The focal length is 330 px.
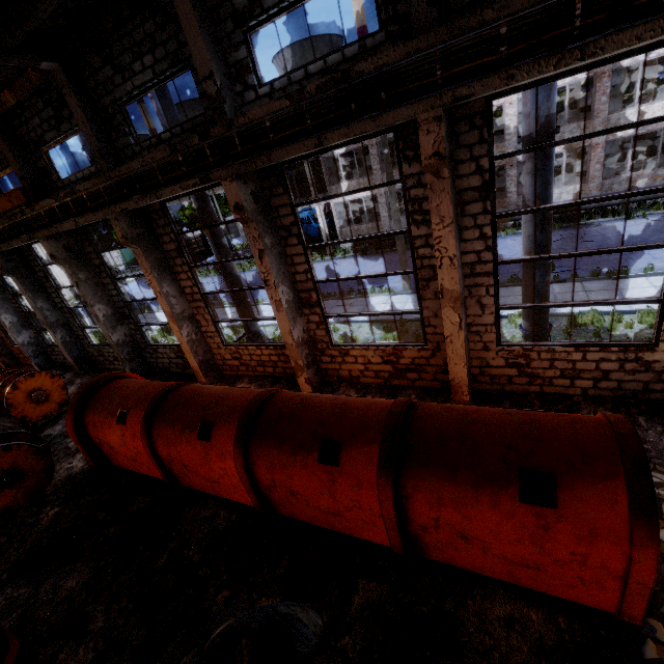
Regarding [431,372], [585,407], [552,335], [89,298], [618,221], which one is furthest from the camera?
[618,221]

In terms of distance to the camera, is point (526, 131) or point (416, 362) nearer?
point (526, 131)

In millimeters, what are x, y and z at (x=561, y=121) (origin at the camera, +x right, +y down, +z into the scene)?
(19003, -17373, 27453)

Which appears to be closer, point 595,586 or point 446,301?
point 595,586

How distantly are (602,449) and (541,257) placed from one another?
157 inches

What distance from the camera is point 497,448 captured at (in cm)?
460

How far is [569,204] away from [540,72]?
2.40 metres

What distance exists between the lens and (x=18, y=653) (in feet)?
16.9

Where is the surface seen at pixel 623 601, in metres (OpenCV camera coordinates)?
(3.58, 3.31, 4.08)

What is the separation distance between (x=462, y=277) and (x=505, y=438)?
12.4 feet

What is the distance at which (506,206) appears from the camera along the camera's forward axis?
75.9 ft

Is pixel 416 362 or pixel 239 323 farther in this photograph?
pixel 239 323

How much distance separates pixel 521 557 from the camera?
4516mm

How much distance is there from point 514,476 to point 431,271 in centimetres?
471

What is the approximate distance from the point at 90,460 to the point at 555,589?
11.3 meters

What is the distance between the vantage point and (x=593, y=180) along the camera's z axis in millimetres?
20438

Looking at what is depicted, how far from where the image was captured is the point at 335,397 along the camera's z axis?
654cm

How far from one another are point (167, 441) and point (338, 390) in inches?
189

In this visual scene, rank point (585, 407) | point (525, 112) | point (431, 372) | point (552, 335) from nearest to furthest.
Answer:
1. point (525, 112)
2. point (585, 407)
3. point (431, 372)
4. point (552, 335)

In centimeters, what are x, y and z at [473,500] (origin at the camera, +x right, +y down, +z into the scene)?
(193, 230, 453)

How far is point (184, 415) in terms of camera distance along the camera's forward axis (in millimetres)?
7492

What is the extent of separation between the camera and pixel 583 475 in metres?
4.06

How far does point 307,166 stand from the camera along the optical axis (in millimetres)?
26016
